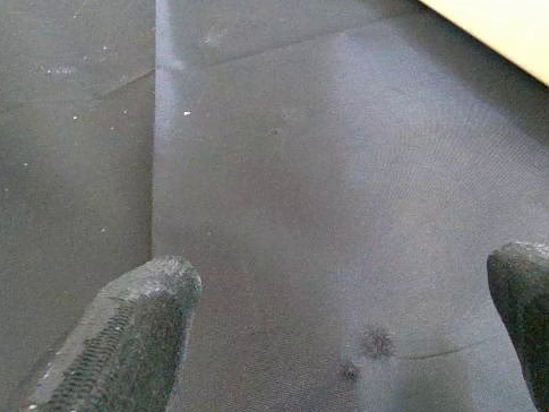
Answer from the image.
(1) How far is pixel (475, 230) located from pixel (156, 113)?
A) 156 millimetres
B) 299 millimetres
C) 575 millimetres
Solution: A
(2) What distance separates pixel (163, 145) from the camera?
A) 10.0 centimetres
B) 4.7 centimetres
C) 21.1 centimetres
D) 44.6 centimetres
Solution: C
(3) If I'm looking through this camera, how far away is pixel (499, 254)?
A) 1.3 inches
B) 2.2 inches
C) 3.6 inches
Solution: C
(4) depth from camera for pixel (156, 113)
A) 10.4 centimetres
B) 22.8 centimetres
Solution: B
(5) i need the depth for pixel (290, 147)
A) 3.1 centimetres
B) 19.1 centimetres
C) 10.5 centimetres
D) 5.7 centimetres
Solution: B
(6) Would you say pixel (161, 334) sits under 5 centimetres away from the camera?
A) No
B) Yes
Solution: A
